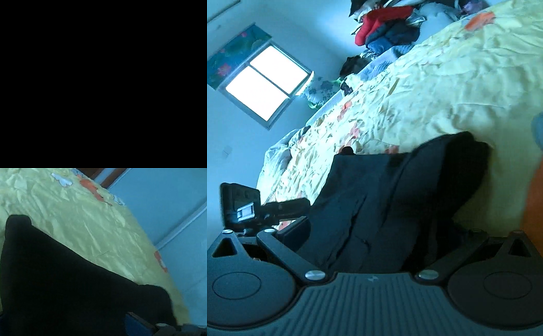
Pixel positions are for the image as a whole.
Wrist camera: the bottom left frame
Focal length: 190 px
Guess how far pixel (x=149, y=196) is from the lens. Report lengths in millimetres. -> 1206 mm.
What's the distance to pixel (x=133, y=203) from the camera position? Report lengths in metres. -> 1.293 m.
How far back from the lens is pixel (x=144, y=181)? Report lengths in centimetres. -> 128.6 cm.
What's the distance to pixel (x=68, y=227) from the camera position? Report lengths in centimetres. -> 29.8 cm.
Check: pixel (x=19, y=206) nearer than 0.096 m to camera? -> Nope.
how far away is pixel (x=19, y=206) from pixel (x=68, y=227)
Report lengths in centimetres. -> 8.9 cm.
